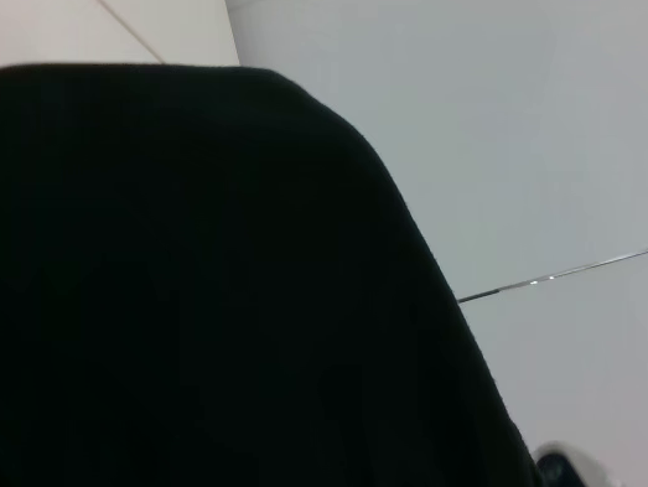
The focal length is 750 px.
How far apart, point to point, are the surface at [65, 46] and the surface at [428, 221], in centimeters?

41.9 centimeters

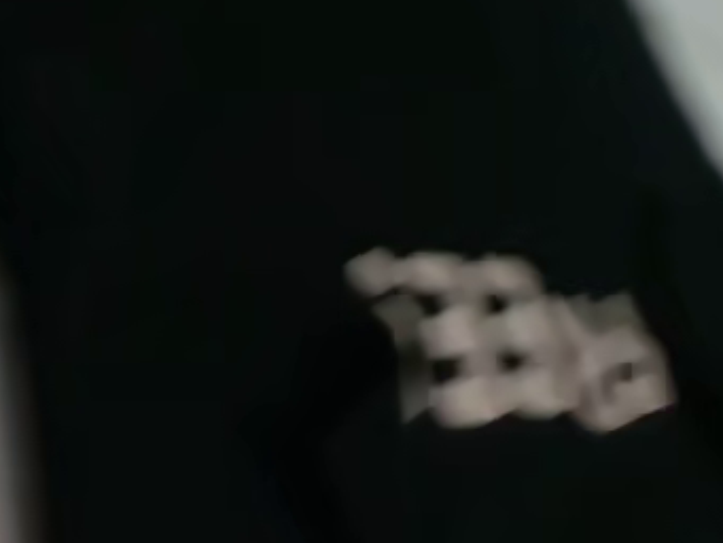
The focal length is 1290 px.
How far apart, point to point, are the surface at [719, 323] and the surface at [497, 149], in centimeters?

14.6 centimeters

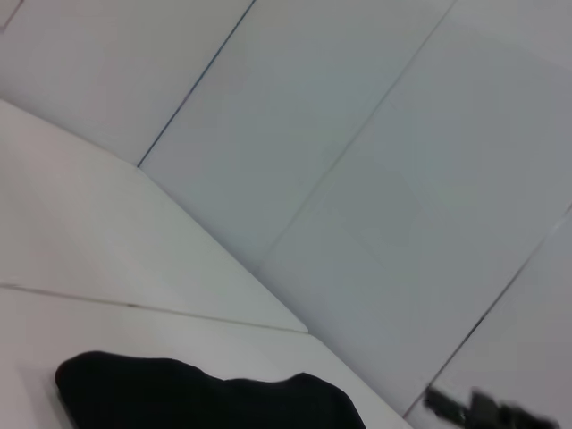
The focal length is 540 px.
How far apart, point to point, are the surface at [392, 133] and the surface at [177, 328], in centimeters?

57.0 centimeters

